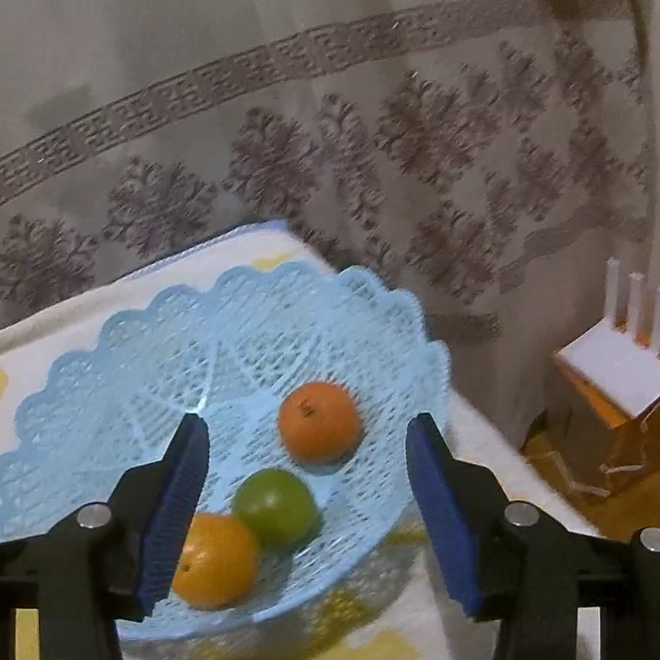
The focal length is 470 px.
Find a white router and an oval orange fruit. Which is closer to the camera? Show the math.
White router: at (629, 374), depth: about 70.2 cm
Oval orange fruit: at (318, 419), depth: about 19.9 cm
Compare the depths: 19.9 < 70.2
Closer to the camera: oval orange fruit
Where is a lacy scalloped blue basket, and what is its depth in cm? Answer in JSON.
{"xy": [225, 353], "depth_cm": 28.1}
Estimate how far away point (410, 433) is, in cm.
11.6
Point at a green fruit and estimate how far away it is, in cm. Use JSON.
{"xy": [272, 501], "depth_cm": 16.8}
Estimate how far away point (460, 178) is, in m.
0.51
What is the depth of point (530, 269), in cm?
74.2
